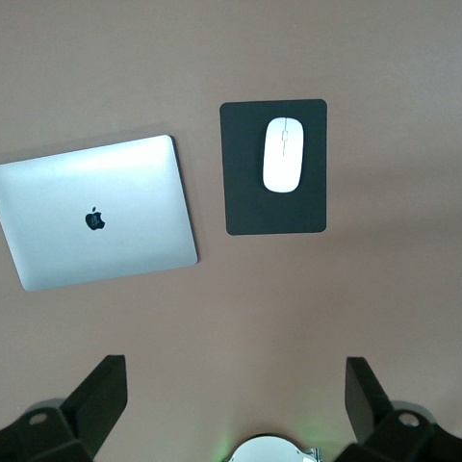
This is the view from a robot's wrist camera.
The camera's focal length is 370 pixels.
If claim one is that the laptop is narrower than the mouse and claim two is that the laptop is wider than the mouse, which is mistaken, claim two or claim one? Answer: Claim one
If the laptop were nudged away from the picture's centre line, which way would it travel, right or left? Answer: Left
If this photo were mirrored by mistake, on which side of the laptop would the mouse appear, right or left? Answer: Left
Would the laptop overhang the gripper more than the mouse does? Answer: Yes
